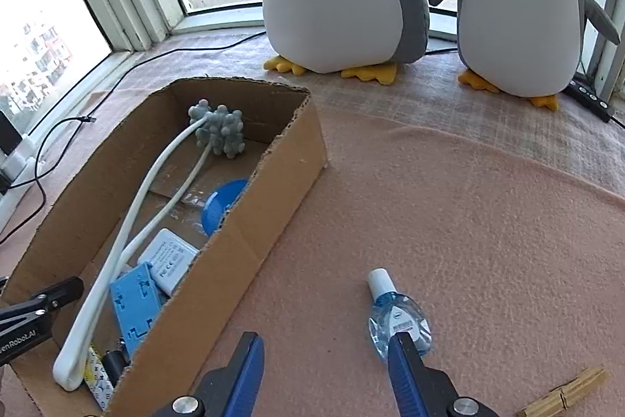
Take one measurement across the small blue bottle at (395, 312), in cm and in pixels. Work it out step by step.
Real span ≈ 2.8 cm
Endpoints: (369, 317), (419, 308)
Apparent span = √((419 - 369)² + (317 - 308)²) = 51 px
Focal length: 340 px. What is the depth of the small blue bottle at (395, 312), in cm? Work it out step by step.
Depth = focal length × real span / apparent span = 340 × 2.8 / 51 = 18.7 cm
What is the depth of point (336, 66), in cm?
30.6
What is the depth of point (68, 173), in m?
0.34
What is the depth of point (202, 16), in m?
0.47
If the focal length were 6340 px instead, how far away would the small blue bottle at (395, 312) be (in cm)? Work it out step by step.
Depth = focal length × real span / apparent span = 6340 × 2.8 / 51 = 348.1 cm
